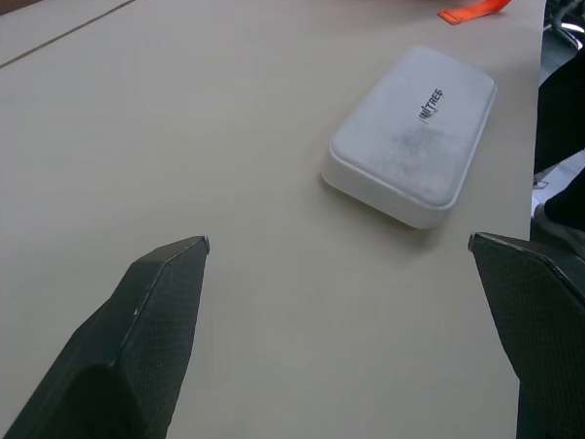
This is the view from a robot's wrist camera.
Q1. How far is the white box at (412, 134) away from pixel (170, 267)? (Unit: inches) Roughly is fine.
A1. 8 in

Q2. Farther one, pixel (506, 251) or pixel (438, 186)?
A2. pixel (438, 186)

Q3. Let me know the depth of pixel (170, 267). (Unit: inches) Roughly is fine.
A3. 3 in

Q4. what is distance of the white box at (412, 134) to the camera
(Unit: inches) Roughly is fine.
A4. 9 in

